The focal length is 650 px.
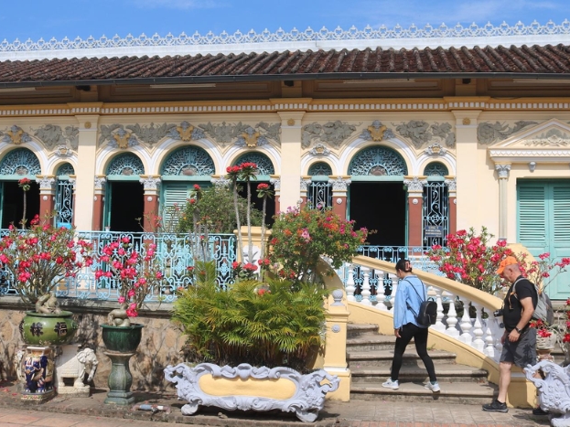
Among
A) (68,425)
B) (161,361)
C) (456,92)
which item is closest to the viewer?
(68,425)

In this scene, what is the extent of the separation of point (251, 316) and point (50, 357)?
2613 mm

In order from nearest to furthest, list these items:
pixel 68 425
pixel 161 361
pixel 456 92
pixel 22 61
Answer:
pixel 68 425 < pixel 161 361 < pixel 456 92 < pixel 22 61

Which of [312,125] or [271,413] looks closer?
[271,413]

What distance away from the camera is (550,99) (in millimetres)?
12287

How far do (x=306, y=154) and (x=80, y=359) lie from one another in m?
6.49

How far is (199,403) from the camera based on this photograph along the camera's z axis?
6997 mm

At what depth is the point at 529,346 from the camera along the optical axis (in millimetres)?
7091

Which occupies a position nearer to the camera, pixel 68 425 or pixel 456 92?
pixel 68 425

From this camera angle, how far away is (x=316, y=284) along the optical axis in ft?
25.5

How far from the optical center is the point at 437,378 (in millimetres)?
8282

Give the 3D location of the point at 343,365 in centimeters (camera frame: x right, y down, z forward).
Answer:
(69, 180, 771)

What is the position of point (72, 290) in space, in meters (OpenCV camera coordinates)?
(-2.93, 1.06, 8.94)

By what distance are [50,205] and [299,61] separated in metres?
6.05

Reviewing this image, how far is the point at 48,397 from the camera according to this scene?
7.68 m

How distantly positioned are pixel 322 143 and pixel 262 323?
21.3 ft

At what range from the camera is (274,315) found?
7.09 metres

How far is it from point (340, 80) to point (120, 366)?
7140mm

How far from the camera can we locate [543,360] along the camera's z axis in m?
6.86

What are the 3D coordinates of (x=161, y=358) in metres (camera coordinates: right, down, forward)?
(-1.58, 1.87, 8.33)

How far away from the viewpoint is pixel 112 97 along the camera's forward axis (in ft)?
44.2

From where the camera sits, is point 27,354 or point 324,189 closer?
point 27,354

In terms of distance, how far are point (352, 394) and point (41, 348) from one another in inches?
148
